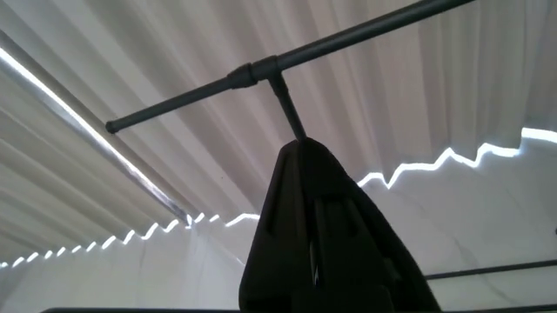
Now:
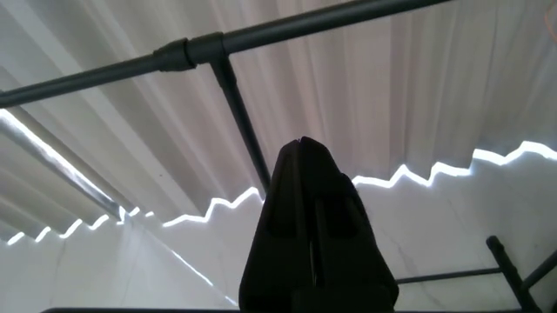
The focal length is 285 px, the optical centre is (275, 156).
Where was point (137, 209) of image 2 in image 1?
[202, 214]
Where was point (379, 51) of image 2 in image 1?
[415, 48]
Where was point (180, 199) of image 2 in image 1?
[239, 199]
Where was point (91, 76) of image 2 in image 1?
[189, 97]
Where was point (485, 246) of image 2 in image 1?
[552, 235]
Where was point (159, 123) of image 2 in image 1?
[218, 134]
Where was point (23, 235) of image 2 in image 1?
[114, 238]
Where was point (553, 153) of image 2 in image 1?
out of view
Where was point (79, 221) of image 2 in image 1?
[156, 224]
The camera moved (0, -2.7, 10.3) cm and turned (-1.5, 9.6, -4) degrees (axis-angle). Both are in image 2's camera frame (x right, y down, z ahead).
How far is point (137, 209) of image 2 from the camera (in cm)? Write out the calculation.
In image 1: (202, 214)
Lens distortion: small
With the camera's turn undone = (202, 214) rotated by (1.5, -9.6, 4) degrees = (145, 202)
Parallax in x = 145 - 137 = 8 px, too small to triangulate
Depth ≈ 157.5 cm
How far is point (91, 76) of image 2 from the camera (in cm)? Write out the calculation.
In image 1: (189, 97)
Lens distortion: small
With the camera's turn undone = (189, 97) rotated by (1.5, -9.6, 4) degrees = (138, 77)
Parallax in x = 138 - 91 = 47 px
Pixels from centre = 138 - 275 = -137 px
Depth = (focal length × move right - pixels from centre × move ahead) / parallax = (285 × 0 - (-137) × 10.3) / 47 = (0 - (-1411.1)) / 47 = 1411.1 / 47 = 30.0 cm
